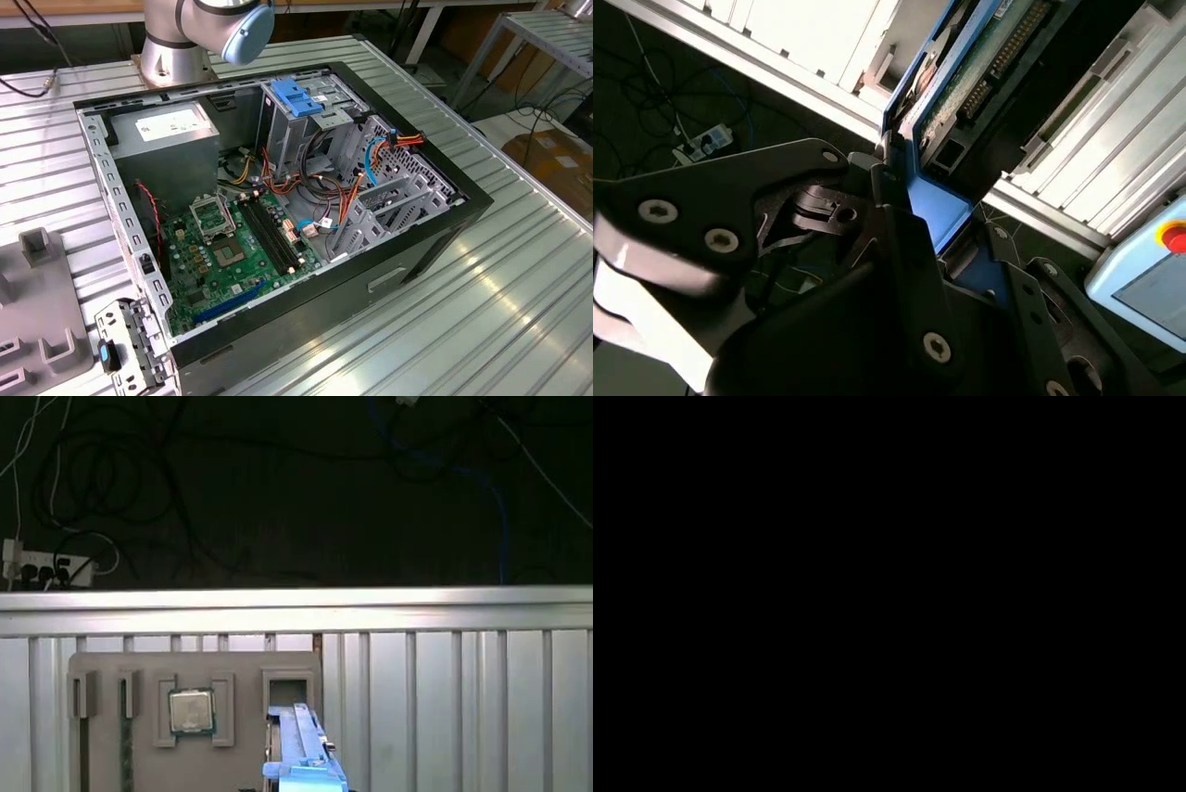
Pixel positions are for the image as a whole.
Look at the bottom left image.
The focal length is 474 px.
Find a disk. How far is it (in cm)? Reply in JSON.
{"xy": [303, 734], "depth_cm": 18.9}
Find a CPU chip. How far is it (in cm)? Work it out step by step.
Pixel: (190, 711)
Edge pixels: (190, 690), (192, 733)
Size in the image = √((192 - 190)² + (733 - 690)²) = 43 px
True size ≈ 3.4 cm
Depth = focal length · true size / size in the image = 474 · 3.4 / 43 = 37.5 cm
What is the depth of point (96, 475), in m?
1.202
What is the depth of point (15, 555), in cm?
118.0
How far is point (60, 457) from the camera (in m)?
1.201
